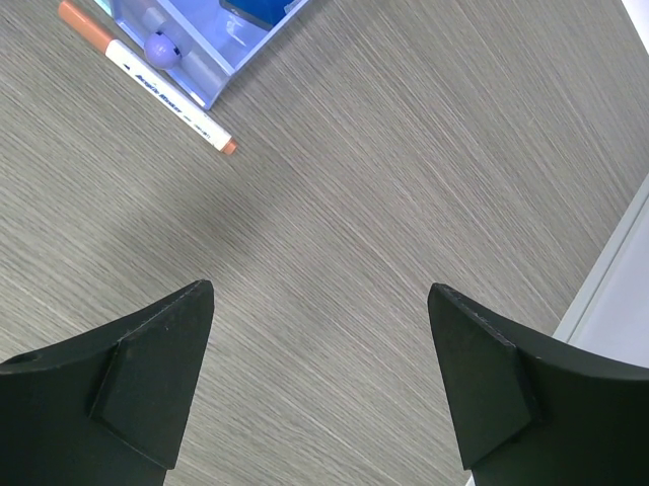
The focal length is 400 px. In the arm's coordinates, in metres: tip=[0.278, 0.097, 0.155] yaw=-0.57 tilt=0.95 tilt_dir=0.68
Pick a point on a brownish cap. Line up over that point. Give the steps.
Brownish cap: pixel (75, 17)
Going straight down, the gripper lands at: (240, 268)
Offset right in the image ≈ -0.100 m
Offset up in the image ≈ 0.146 m
Image right, in the arm's axes = (cos(yaw), sin(yaw)) = (cos(-0.57), sin(-0.57)) = (0.842, -0.540)
Image up, in the arm's axes = (-sin(yaw), cos(yaw)) = (0.540, 0.842)
Move = offset right × image right + offset up × image up = -0.100 × (0.842, -0.540) + 0.146 × (0.540, 0.842) = (-0.005, 0.177) m
New position = tip + move = (0.278, 0.097) + (-0.005, 0.177) = (0.273, 0.274) m
Distance to move = √((-0.005)² + 0.177²) = 0.177 m
Lined up before moving (within 0.02 m)? 0.177 ≥ 0.02, so no
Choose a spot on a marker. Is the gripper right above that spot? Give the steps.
Marker: pixel (224, 142)
Going straight down, the gripper lands at: (240, 268)
Offset right in the image ≈ -0.015 m
Offset up in the image ≈ 0.084 m
Image right, in the arm's axes = (cos(yaw), sin(yaw)) = (cos(-0.57), sin(-0.57)) = (0.842, -0.540)
Image up, in the arm's axes = (-sin(yaw), cos(yaw)) = (0.540, 0.842)
Move = offset right × image right + offset up × image up = -0.015 × (0.842, -0.540) + 0.084 × (0.540, 0.842) = (0.033, 0.079) m
New position = tip + move = (0.278, 0.097) + (0.033, 0.079) = (0.311, 0.176) m
Distance to move = √(0.033² + 0.079²) = 0.086 m
Lined up (within 0.02 m)? 0.086 ≥ 0.02, so no
